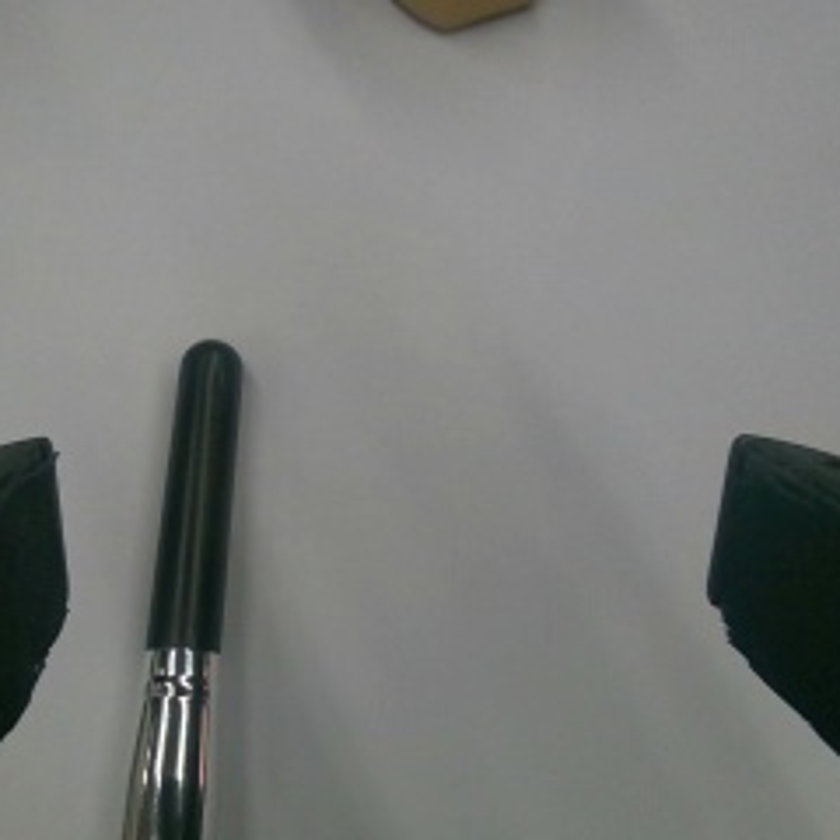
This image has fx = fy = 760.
> Ignore everything else; how wide is the black shaft located at (208, 407) in meters? Answer in a sentence.
The width across the black shaft located at (208, 407) works out to 0.015 m.
> Give me the depth of the black shaft located at (208, 407). Give it in meters. Answer in a sentence.
Relative to the camera, the black shaft located at (208, 407) sits at a depth of 0.184 m.
> how long is the black shaft located at (208, 407)
Give it in meters. Answer in a sentence.
At its longest, the black shaft located at (208, 407) measures roughly 0.074 m.
